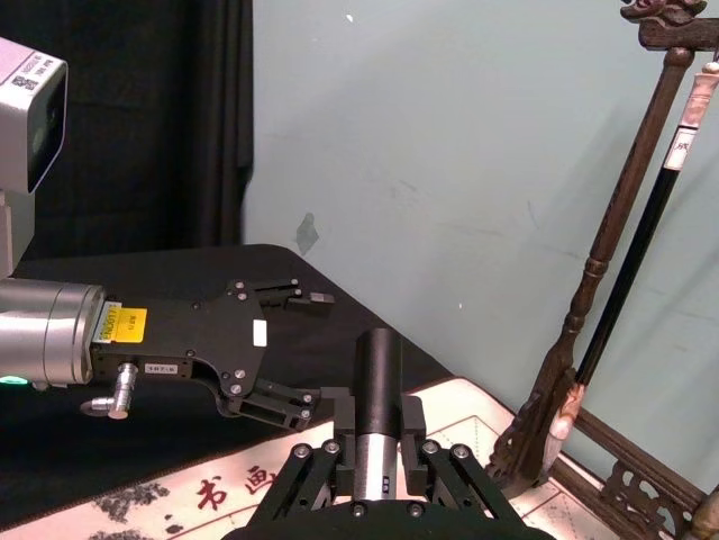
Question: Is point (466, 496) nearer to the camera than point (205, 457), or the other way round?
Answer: Point (466, 496) is closer to the camera.

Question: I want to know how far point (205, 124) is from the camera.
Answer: Close to 32.8 inches.

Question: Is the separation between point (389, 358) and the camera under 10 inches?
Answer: Yep

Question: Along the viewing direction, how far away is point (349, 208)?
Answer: Looks like 25.4 inches.

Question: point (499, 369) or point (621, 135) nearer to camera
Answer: The nearer one is point (621, 135).

